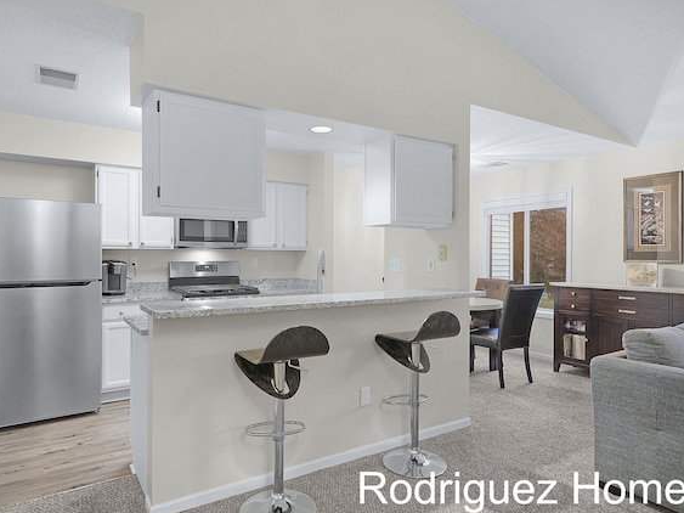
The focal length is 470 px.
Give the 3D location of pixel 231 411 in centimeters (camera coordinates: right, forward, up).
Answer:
(-58, 244, -81)

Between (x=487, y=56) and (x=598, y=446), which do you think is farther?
(x=487, y=56)

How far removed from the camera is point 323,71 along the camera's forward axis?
9.32 ft

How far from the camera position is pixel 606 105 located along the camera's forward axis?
4.14m

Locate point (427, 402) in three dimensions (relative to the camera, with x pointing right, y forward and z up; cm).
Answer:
(58, 322, -100)

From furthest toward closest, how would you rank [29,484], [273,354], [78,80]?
1. [78,80]
2. [29,484]
3. [273,354]

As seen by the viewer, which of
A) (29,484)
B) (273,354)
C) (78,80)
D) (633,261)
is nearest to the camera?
(273,354)

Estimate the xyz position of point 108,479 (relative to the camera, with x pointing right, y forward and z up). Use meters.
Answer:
(-1.32, 2.60, -1.26)

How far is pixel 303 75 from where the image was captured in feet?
9.06

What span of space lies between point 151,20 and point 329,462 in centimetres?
258

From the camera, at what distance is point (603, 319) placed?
464 centimetres

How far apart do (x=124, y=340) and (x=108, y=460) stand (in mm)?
1300

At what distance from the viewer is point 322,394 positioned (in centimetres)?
276

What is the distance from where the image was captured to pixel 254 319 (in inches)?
99.6

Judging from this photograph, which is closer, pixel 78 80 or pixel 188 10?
pixel 188 10

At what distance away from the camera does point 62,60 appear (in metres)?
2.83

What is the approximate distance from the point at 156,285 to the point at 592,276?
463cm

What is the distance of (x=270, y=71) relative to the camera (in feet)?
8.68

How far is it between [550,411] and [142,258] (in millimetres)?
3947

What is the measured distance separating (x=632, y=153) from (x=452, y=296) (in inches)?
118

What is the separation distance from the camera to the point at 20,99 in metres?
3.42

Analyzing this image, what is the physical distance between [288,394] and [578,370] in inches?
157

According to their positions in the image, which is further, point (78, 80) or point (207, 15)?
point (78, 80)
